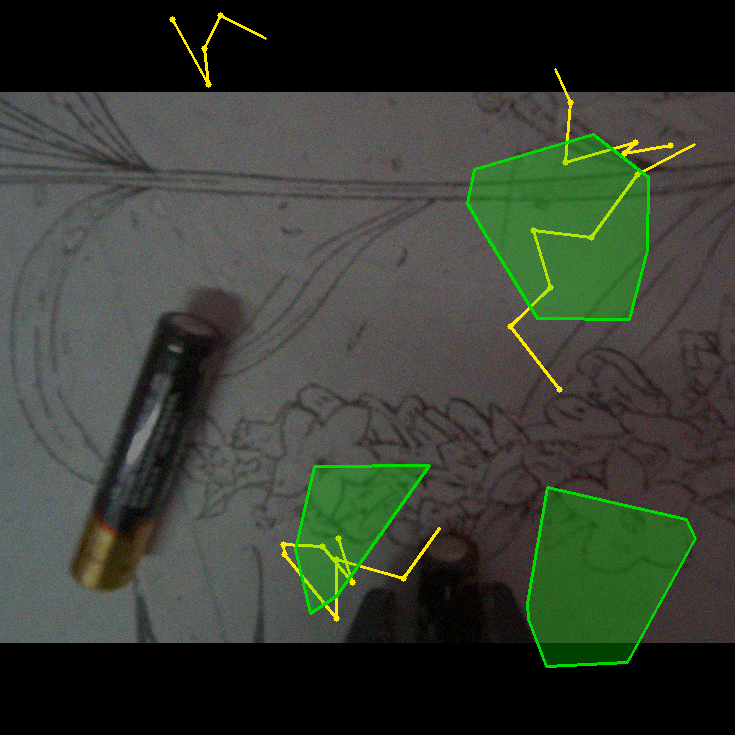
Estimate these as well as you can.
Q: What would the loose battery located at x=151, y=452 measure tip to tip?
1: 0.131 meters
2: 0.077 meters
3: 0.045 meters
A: 3
